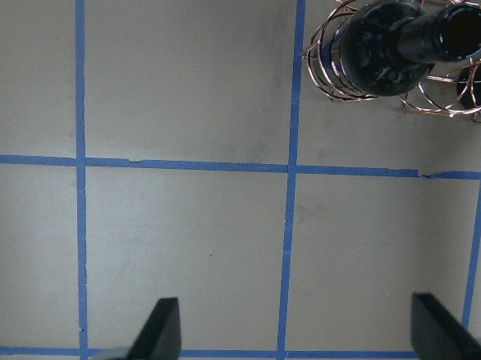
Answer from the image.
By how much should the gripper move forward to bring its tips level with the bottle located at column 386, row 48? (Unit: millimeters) The axial distance from the jaws to the bottle located at column 386, row 48 is 109 millimeters.
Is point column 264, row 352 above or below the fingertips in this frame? Point column 264, row 352 appears below the fingertips in the frame.
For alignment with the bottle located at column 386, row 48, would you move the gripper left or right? Measured against the claw, the bottle located at column 386, row 48 lies right.
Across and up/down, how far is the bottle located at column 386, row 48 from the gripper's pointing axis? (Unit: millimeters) Aligning the claw with the bottle located at column 386, row 48 in the gripper's frame takes 70 millimeters right and 127 millimeters up.
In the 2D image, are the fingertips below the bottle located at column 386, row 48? Yes.
